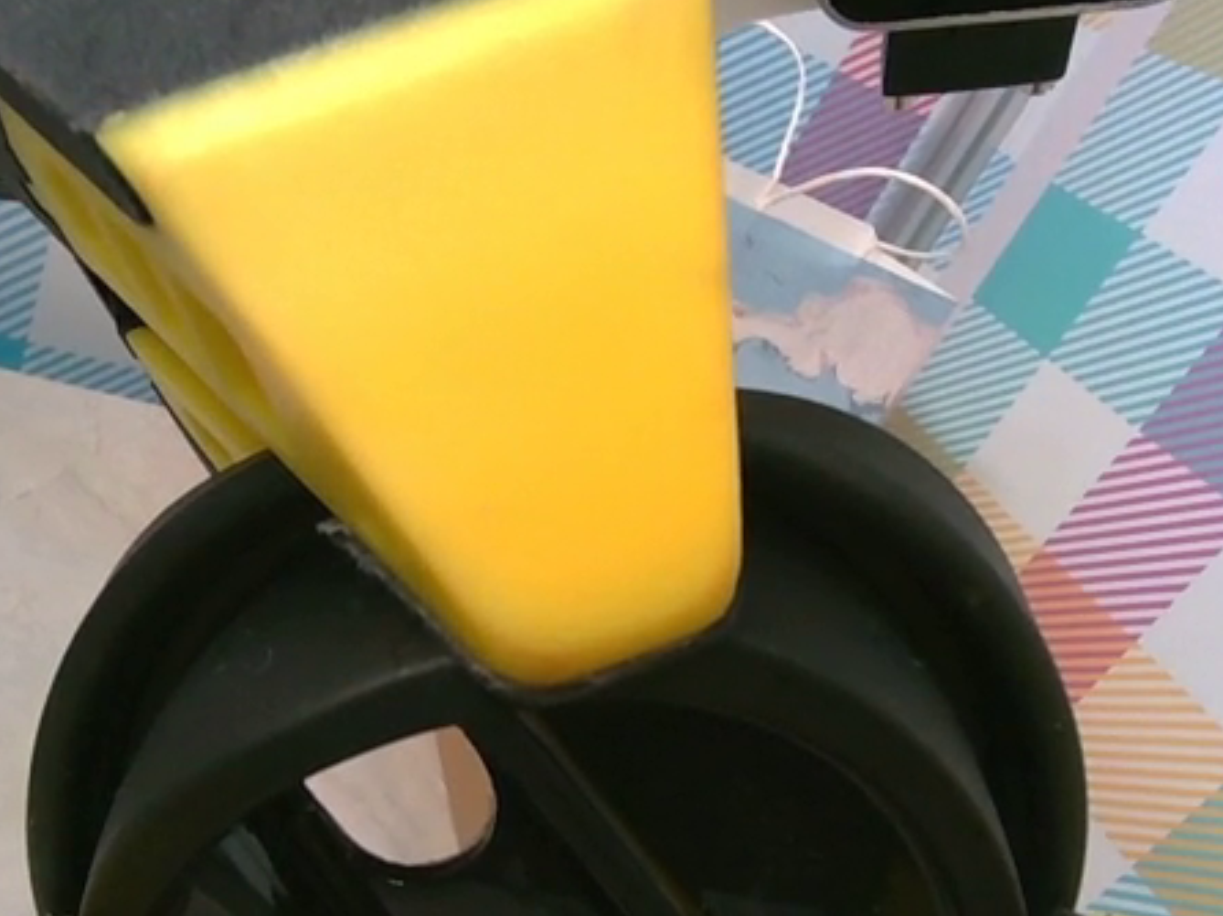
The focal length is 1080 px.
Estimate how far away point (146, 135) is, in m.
0.05
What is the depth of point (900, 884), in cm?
7.5
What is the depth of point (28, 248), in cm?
64.3
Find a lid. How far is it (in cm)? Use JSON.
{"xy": [804, 763], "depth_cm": 7.1}
